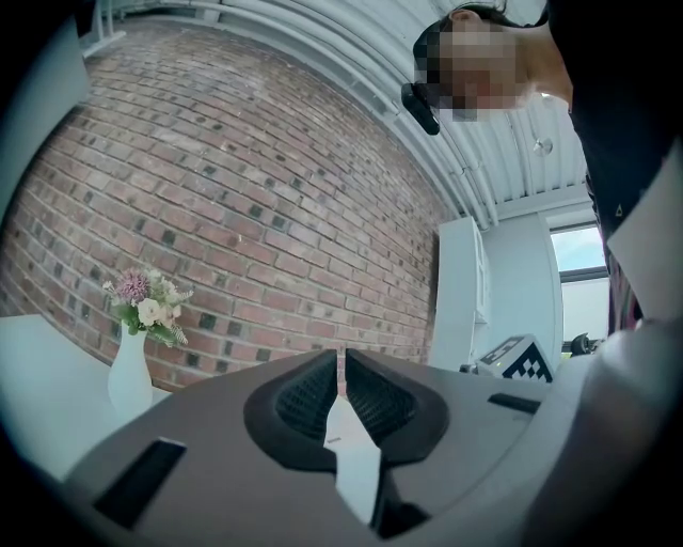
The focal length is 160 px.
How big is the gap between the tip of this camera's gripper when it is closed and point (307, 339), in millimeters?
478

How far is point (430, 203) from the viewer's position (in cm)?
132.3

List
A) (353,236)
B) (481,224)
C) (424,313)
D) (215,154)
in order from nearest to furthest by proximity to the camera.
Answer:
(215,154), (353,236), (424,313), (481,224)

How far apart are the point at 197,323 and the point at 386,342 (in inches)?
31.28

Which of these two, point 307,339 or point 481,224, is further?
point 481,224

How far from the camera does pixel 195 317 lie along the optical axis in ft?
1.135

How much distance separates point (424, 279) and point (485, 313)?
0.626 m

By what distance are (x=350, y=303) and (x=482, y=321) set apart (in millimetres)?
1247

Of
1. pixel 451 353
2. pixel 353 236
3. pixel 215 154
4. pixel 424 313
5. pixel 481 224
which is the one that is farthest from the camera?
pixel 481 224

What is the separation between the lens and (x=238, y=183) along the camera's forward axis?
439mm

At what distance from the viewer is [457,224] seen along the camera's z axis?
105.4cm

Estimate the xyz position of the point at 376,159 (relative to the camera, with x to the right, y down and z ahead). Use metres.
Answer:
(0.226, -0.718, 0.895)

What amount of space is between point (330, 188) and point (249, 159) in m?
0.343

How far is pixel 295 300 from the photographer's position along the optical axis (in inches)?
20.59

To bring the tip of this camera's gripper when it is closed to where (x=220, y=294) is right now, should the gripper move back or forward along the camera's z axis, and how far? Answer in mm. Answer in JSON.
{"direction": "forward", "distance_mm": 283}

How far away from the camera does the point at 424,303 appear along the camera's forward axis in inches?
41.15

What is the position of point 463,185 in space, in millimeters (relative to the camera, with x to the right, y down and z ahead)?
(1290, -914, 1333)

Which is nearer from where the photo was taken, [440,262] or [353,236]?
[353,236]

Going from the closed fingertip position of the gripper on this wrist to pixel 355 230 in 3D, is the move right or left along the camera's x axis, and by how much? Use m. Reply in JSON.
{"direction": "right", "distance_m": 0.061}

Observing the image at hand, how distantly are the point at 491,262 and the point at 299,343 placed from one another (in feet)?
8.124

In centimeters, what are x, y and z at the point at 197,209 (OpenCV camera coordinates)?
(-42.0, -18.4, 36.6)

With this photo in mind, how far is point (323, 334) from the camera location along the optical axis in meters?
0.573

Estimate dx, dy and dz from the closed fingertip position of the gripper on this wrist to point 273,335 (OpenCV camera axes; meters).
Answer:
(-0.220, 0.148, 0.359)

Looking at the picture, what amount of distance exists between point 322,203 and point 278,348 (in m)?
0.563

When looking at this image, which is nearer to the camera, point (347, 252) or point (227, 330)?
point (227, 330)

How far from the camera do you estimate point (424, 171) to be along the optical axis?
4.496 feet

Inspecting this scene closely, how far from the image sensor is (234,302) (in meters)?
0.413
